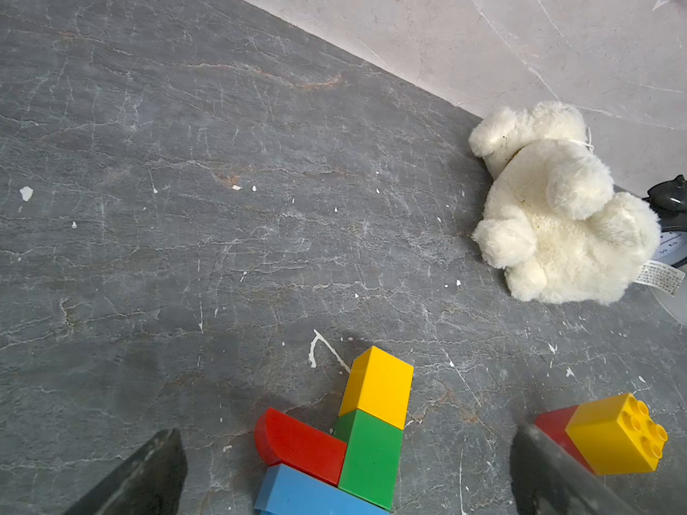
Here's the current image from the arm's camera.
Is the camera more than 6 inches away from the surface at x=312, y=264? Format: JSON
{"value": true}
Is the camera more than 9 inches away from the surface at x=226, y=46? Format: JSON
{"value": true}
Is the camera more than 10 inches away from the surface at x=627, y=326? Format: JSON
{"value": true}
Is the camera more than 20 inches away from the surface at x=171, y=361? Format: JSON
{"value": false}
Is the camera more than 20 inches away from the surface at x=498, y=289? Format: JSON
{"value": false}
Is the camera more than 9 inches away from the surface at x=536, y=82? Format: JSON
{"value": true}
